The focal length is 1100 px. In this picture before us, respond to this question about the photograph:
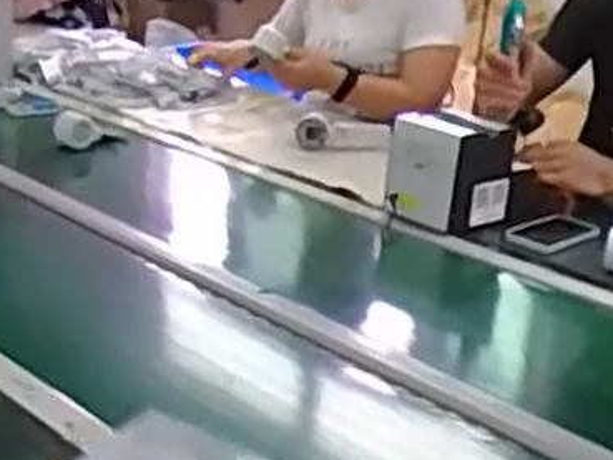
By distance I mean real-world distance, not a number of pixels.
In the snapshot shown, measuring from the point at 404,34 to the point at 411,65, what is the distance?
0.203 feet

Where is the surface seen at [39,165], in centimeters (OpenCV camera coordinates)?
(-45.3, -11.0, 185.1)

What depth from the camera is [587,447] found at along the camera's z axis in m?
1.036

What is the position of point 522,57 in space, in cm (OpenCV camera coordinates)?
(30.8, -24.7, 162.0)

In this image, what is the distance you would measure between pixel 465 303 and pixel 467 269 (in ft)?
0.175

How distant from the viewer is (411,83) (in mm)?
2184

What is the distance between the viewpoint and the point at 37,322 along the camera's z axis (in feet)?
5.339

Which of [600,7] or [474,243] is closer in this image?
[474,243]

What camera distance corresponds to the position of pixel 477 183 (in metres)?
1.576

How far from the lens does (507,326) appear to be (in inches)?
103.33

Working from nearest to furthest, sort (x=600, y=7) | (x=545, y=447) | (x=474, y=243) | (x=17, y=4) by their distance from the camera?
(x=545, y=447)
(x=474, y=243)
(x=600, y=7)
(x=17, y=4)

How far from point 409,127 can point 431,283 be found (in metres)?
0.227

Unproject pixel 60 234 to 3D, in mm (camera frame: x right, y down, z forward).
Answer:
(-358, 7, 1589)

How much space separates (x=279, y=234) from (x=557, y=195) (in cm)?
48.9

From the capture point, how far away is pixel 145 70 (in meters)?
2.209

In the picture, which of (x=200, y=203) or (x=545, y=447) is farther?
(x=200, y=203)

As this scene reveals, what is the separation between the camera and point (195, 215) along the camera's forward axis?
195.3 cm

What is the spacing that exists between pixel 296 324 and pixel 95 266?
16.38 inches

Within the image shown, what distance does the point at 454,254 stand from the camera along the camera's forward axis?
5.125ft

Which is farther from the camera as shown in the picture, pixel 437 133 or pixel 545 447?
pixel 437 133

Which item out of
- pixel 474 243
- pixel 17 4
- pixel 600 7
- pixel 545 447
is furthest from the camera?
pixel 17 4

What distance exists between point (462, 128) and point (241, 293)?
40.9 centimetres

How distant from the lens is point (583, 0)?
191.0cm
